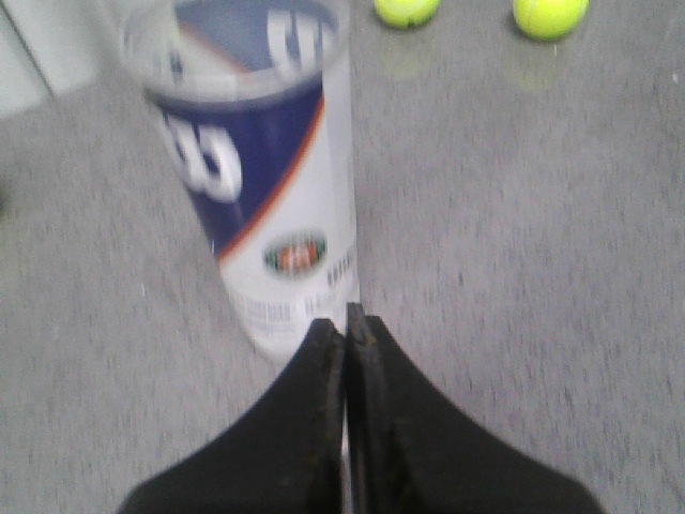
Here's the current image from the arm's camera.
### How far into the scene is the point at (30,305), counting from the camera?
360 millimetres.

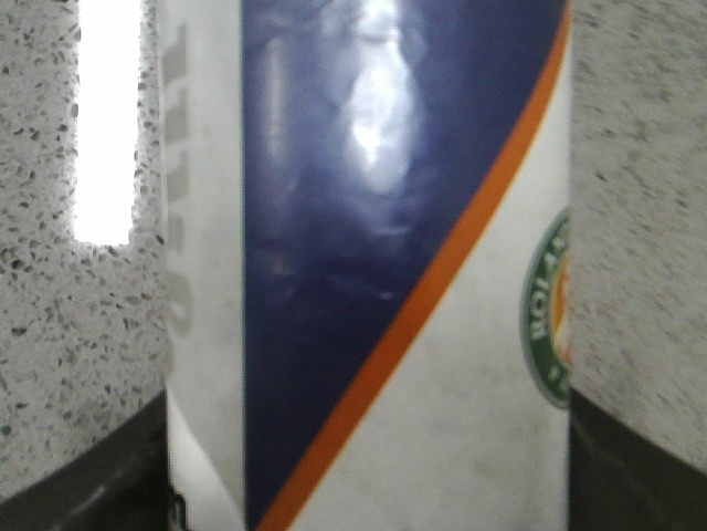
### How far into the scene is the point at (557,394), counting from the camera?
71 millimetres.

